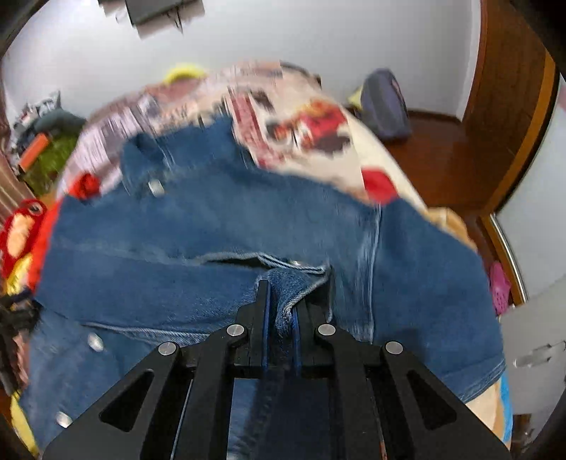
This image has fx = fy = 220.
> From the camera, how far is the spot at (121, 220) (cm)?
Roughly 23.2 cm.
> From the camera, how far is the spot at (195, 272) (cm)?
Roughly 18.2 cm.
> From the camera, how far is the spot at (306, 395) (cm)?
Roughly 12.0 cm.
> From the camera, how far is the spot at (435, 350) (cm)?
Roughly 12.1 cm.
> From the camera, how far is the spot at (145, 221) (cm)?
Roughly 22.5 cm.
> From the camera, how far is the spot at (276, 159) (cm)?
Roughly 28.1 cm.
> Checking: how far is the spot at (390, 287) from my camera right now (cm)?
Roughly 15.2 cm.
